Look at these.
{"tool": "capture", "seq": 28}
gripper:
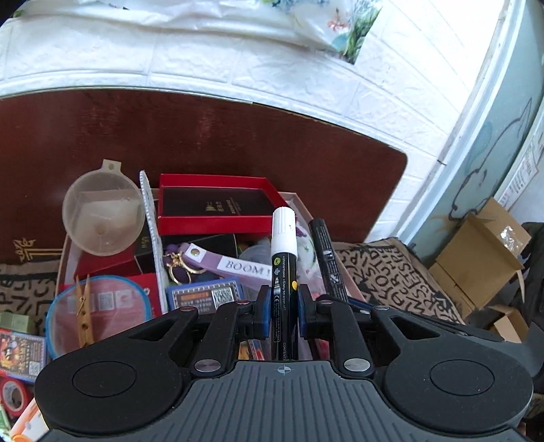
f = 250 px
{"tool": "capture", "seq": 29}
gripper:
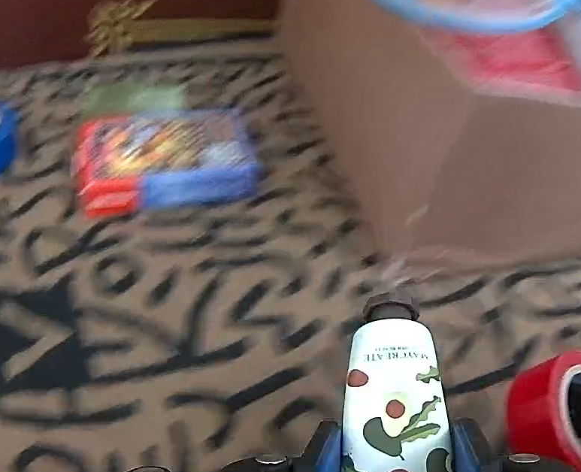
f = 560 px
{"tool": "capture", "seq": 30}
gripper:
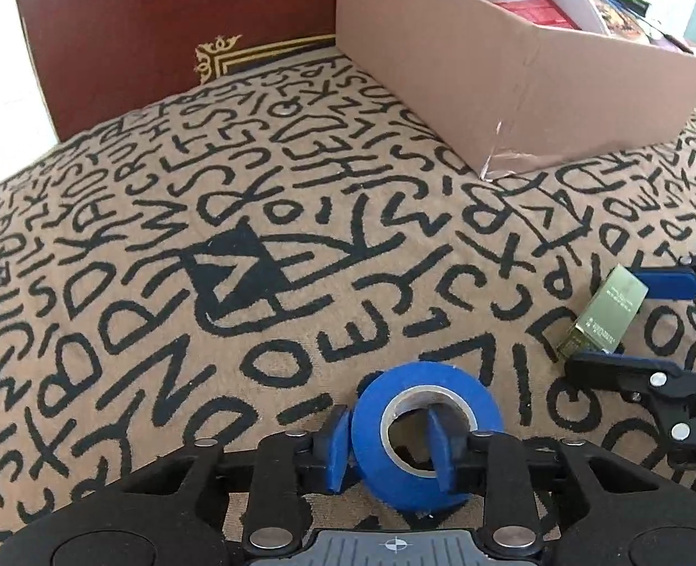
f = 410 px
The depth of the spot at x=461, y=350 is 0.18 m.
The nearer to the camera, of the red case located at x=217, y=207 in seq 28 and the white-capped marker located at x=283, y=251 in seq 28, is the white-capped marker.
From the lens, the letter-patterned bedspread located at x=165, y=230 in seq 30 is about 0.23 m away.
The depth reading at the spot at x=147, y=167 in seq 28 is 0.27 m.
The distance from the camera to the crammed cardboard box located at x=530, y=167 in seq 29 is 0.24 m.
